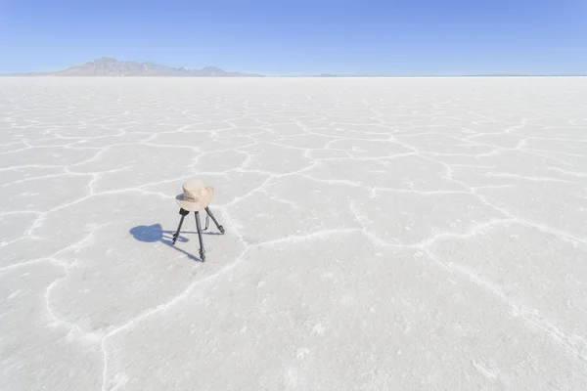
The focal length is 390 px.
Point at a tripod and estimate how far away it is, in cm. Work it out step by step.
Pixel: (199, 228)
Edge pixels: (183, 208), (204, 261)
Apparent span = √((204 − 183)² + (261 − 208)²) = 57 px
True span ≈ 50.8 cm
Depth = focal length × true span ÷ apparent span = 390 × 50.8 ÷ 57 = 347.6 cm
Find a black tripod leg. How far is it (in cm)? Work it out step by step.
Pixel: (201, 238)
Edge pixels: (197, 212), (203, 261)
Apparent span = √((203 − 197)² + (261 − 212)²) = 49 px
True span ≈ 45.8 cm
Depth = focal length × true span ÷ apparent span = 390 × 45.8 ÷ 49 = 364.5 cm
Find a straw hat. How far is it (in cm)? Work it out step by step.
Pixel: (195, 195)
Edge pixels: (176, 201), (213, 190)
Apparent span = √((213 − 176)² + (201 − 190)²) = 39 px
True span ≈ 33.3 cm
Depth = focal length × true span ÷ apparent span = 390 × 33.3 ÷ 39 = 333.0 cm
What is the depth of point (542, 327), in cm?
290.3
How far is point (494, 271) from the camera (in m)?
3.53
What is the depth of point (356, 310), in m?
3.10
